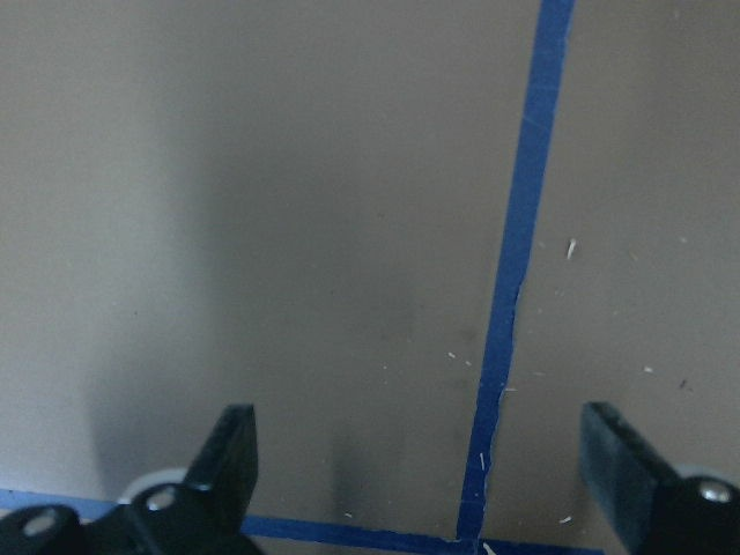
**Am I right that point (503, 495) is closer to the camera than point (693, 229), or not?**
no

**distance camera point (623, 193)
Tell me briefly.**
Depth: 172 millimeters.

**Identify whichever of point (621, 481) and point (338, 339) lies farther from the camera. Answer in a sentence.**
My answer is point (338, 339).

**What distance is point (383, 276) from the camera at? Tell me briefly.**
Close to 184 millimeters.

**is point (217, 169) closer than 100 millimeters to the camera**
no

